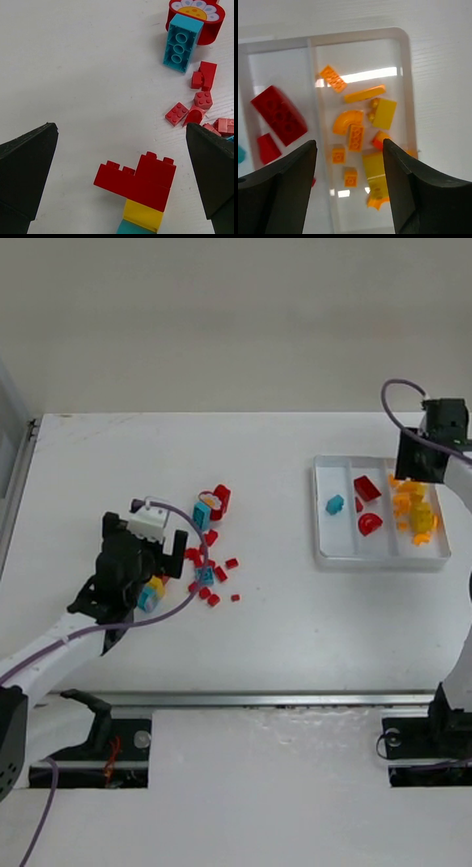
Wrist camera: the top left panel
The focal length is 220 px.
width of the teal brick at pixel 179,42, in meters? 0.033 m.
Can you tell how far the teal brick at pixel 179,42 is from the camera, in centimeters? 24.4 cm.
